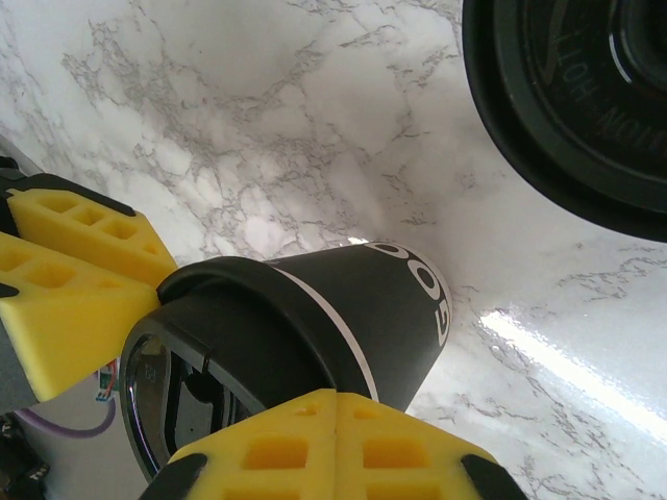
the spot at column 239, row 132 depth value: 244 millimetres
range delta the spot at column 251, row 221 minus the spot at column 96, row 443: -208 millimetres
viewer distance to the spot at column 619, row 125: 68 millimetres
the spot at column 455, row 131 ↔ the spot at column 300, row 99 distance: 86 millimetres
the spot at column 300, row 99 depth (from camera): 215 millimetres
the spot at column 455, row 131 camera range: 174 millimetres
